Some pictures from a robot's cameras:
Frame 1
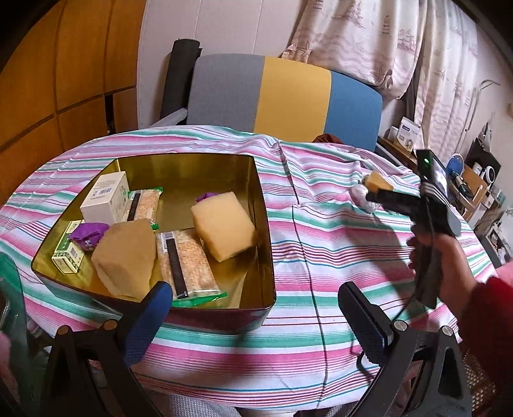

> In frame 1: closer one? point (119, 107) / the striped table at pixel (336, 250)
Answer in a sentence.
Of point (119, 107) and the striped table at pixel (336, 250), the one in front from the camera's view is the striped table at pixel (336, 250).
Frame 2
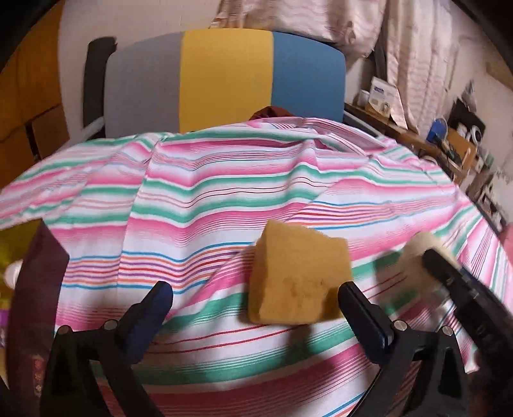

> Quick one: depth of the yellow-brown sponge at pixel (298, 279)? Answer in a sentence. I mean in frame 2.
From where the picture was taken, the yellow-brown sponge at pixel (298, 279) is about 11.1 centimeters away.
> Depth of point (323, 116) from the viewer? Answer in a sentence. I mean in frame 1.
From where the picture was taken, point (323, 116) is about 88.6 centimeters away.
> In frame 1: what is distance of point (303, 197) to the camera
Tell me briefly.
The scene depth at point (303, 197) is 33.4 centimeters.
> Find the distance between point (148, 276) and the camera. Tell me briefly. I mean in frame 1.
Point (148, 276) has a depth from the camera of 17.0 centimeters.
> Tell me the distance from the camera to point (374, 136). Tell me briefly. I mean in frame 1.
The depth of point (374, 136) is 93.0 centimeters.
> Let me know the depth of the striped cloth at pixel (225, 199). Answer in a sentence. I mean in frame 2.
From where the picture was taken, the striped cloth at pixel (225, 199) is about 20.1 centimeters away.
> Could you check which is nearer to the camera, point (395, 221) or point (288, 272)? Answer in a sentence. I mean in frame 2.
Looking at point (395, 221) and point (288, 272), what sits nearer the lens is point (288, 272).
